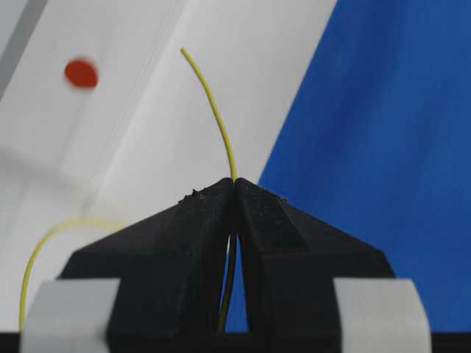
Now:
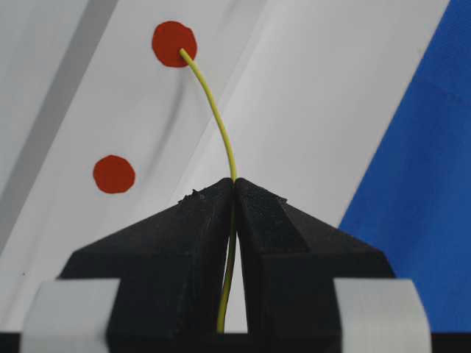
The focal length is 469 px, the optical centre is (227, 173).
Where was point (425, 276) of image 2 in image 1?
[390, 105]
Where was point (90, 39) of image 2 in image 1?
out of view
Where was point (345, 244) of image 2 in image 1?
on the gripper
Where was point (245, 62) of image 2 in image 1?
out of view
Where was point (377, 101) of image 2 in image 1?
out of view
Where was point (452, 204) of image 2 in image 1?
[409, 41]
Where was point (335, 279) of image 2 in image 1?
on the gripper
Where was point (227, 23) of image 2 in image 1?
out of view
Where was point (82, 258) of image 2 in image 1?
on the gripper
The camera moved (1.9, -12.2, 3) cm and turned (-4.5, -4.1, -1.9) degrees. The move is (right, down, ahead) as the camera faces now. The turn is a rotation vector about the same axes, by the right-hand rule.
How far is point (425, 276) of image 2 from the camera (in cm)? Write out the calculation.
In image 1: (390, 105)
Lens distortion: small
Without the rotation = (390, 105) rotated by (4.5, 4.1, 1.9) degrees = (434, 71)
Parallax in y = 71 − 276 = -205 px
Pixels from centre = 71 − 173 = -102 px
Depth = (focal length × move down − pixels from centre × move ahead) / parallax = (469 × (-12.2) − (-102) × 3) / (-205) = (-5721.8 − (-306)) / (-205) = -5415.8 / (-205) = 26.4 cm
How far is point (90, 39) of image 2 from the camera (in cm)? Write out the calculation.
In image 1: out of view, so can't triangulate
Depth ≈ 19.3 cm
